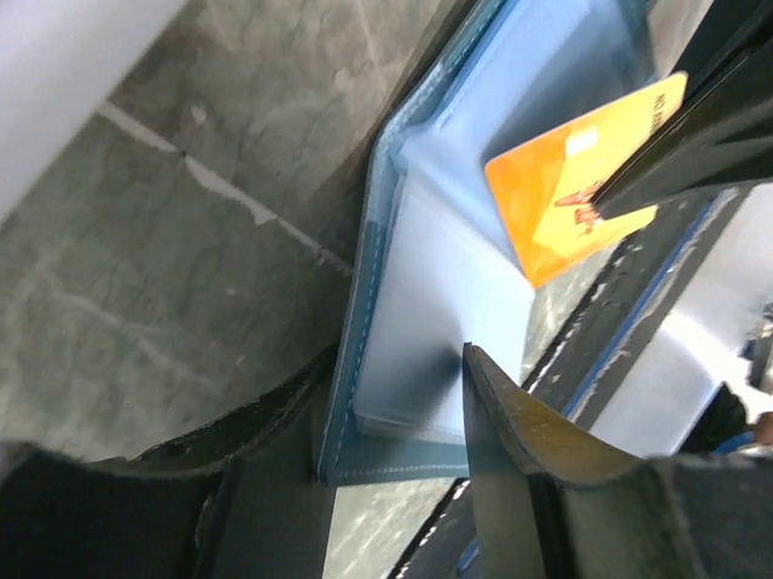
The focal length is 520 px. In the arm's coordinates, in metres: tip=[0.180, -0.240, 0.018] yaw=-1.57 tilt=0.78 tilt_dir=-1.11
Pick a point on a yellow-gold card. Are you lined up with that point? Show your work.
Yellow-gold card: pixel (548, 175)
Spot straight below the gripper: (403, 353)
Offset right in the picture: about 0.051 m
Offset up in the picture: about 0.043 m
Picture right, in the arm's axes = (cos(yaw), sin(yaw)) = (cos(-1.57), sin(-1.57)) = (0.001, -1.000)
Picture up, in the arm's axes = (-sin(yaw), cos(yaw)) = (1.000, 0.001)
Move = offset right * picture right + offset up * picture up = 0.051 * (0.001, -1.000) + 0.043 * (1.000, 0.001) = (0.043, -0.051) m
Target = tip + move = (0.180, -0.240) + (0.043, -0.051) = (0.223, -0.291) m
Length of the move = sqrt(0.043^2 + (-0.051)^2) = 0.067 m
Lined up (within 0.02 m)? 0.067 >= 0.02, so no
